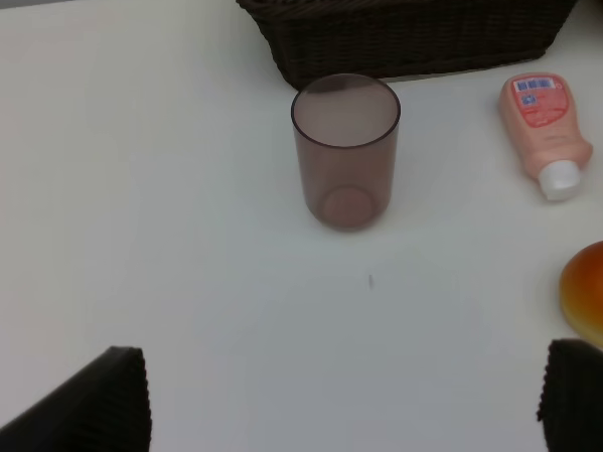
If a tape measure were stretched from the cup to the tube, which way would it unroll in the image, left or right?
Right

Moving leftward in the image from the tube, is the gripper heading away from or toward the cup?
Toward

